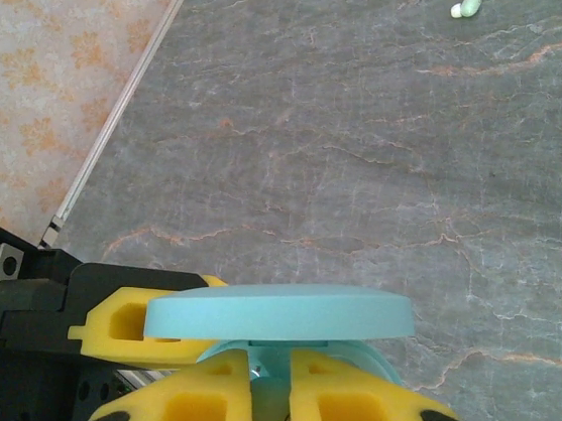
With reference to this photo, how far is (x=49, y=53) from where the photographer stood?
1.727ft

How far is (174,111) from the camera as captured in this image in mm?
507

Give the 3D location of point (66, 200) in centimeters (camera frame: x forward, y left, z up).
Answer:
(57.0, 31.6, 1.4)

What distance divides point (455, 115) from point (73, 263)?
343mm

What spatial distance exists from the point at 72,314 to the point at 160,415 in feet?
0.186

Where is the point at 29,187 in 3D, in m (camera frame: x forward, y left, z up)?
(0.567, 0.368, 0.033)

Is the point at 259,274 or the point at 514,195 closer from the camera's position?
the point at 514,195

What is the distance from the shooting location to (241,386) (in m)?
0.071

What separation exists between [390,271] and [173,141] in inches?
12.11

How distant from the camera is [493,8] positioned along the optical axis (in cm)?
37.9

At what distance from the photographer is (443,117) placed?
369 millimetres

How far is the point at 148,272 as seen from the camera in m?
0.118

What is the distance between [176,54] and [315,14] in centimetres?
19.7

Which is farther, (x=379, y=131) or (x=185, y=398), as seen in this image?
(x=379, y=131)

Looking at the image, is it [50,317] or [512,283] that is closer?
[50,317]

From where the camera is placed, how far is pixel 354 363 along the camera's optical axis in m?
0.097

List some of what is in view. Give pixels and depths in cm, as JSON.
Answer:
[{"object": "lid", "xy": [277, 312], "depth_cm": 6.9}, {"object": "earbud", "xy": [470, 5], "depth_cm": 37.6}]

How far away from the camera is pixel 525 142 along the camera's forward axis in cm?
33.6
